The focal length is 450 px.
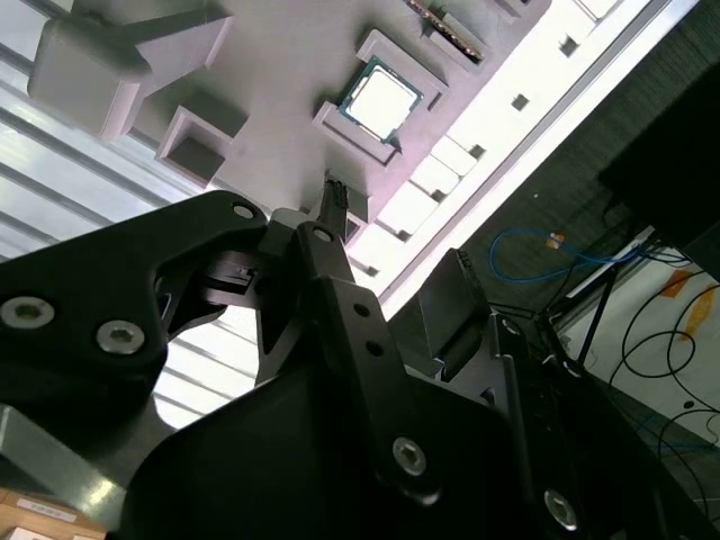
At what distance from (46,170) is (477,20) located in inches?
11.78

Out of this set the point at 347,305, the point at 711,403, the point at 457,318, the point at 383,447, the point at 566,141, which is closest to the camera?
the point at 383,447

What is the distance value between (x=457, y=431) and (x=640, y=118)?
1301mm

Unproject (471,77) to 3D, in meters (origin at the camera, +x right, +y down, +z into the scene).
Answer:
(0.068, -0.114, 0.266)

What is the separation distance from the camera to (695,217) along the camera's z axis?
897mm

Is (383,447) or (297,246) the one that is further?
(297,246)

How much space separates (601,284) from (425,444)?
1277 millimetres

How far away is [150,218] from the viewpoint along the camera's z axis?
90 millimetres

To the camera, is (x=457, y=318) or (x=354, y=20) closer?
(x=457, y=318)

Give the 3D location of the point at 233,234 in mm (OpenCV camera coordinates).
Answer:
(-28, -7, 100)

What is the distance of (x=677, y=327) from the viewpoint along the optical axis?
131.3 centimetres

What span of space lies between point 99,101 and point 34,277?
9.8 cm

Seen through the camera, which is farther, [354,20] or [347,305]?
[354,20]

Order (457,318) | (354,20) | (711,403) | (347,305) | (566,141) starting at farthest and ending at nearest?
(711,403) > (566,141) > (354,20) > (457,318) > (347,305)

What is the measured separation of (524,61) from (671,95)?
108.1cm

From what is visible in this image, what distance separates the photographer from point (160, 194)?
31.8 cm

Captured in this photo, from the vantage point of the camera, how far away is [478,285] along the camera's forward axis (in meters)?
0.140

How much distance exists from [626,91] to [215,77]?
3.729 feet

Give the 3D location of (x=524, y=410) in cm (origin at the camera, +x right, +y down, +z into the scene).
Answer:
(3.2, 2.8, 8.7)

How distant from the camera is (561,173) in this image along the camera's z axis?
119.5 cm

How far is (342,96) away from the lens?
27.2cm

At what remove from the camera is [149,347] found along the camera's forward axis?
0.217 feet

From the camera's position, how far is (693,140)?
1004mm
